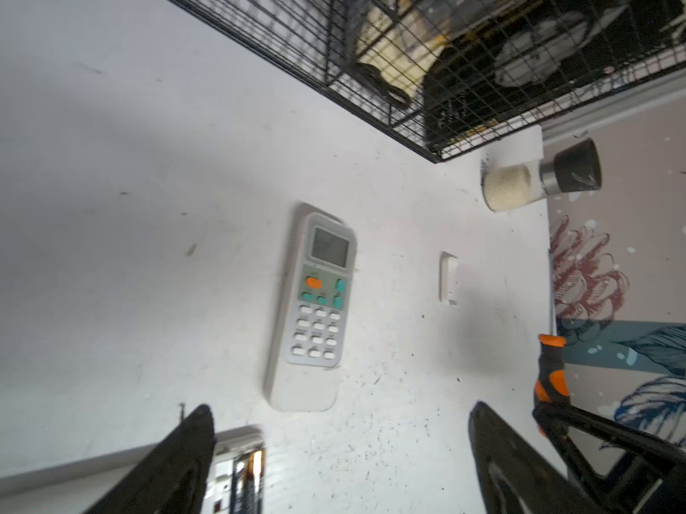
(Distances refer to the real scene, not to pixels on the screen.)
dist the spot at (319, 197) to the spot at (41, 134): 16.9 cm
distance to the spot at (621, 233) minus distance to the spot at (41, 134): 44.3 cm
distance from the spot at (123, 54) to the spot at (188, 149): 5.8 cm
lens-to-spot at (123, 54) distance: 16.7 cm
